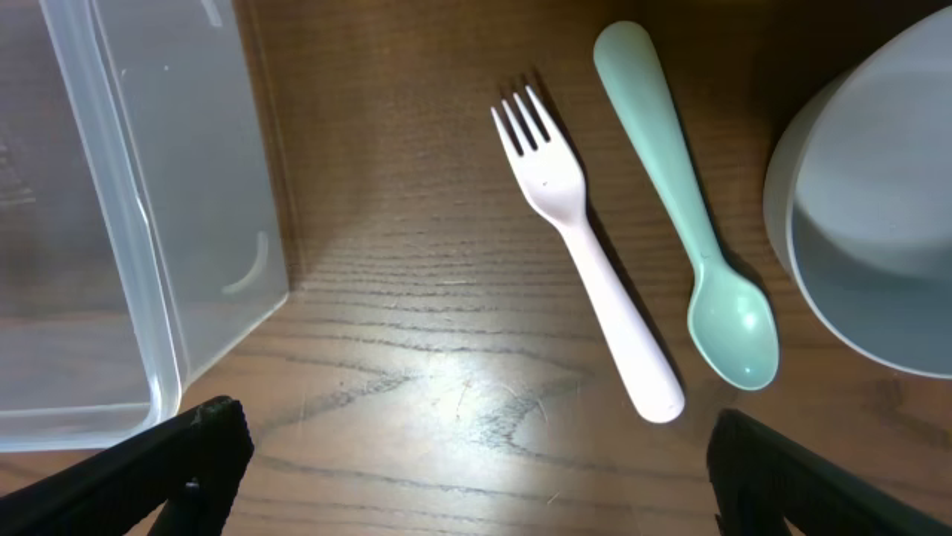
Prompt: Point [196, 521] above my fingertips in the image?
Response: no

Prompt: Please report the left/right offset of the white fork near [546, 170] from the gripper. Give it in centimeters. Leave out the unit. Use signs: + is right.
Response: +3.0

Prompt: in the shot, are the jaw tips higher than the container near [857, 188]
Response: no

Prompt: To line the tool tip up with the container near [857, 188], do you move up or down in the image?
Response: up

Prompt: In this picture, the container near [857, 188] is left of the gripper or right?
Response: right

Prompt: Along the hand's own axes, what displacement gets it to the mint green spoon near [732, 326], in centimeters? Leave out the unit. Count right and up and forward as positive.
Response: +11.0, -3.7, +10.4

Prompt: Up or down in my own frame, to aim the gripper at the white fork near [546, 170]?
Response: up

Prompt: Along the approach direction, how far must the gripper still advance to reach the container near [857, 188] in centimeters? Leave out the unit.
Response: 11.5

